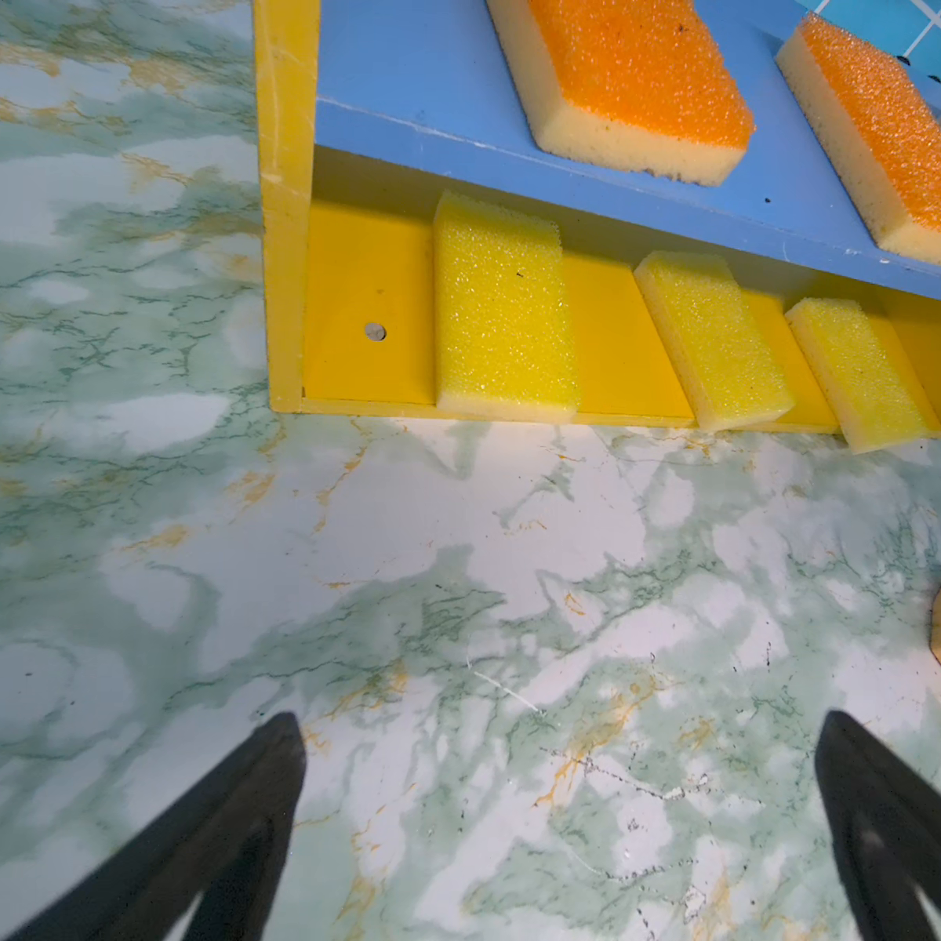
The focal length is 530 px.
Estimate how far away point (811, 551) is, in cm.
33.7
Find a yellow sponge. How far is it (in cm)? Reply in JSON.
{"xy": [506, 344], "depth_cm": 26.0}
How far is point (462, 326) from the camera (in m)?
0.253
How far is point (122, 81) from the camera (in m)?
0.265
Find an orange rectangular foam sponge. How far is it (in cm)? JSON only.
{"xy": [631, 99], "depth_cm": 14.7}
